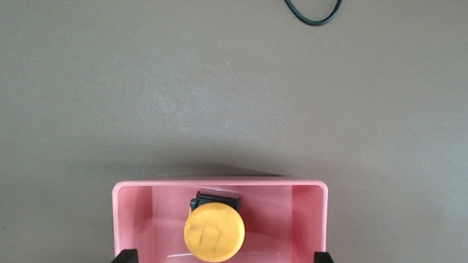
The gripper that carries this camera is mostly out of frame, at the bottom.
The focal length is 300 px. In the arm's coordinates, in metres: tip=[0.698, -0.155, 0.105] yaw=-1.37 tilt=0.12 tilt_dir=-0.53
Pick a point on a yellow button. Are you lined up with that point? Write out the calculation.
Yellow button: at (214, 226)
Spot straight below the gripper: (227, 243)
Offset right in the picture ≈ -0.008 m
Offset up in the picture ≈ 0.012 m
Picture right, in the arm's axes = (cos(yaw), sin(yaw)) = (cos(-1.37), sin(-1.37)) = (0.199, -0.980)
Picture up, in the arm's axes = (-sin(yaw), cos(yaw)) = (0.980, 0.199)
Move = offset right * picture right + offset up * picture up = -0.008 * (0.199, -0.980) + 0.012 * (0.980, 0.199) = (0.010, 0.010) m
New position = tip + move = (0.698, -0.155) + (0.010, 0.010) = (0.708, -0.145) m
Distance to move = sqrt(0.010^2 + 0.010^2) = 0.014 m
Lined up (within 0.02 m)? 0.014 < 0.02, so yes
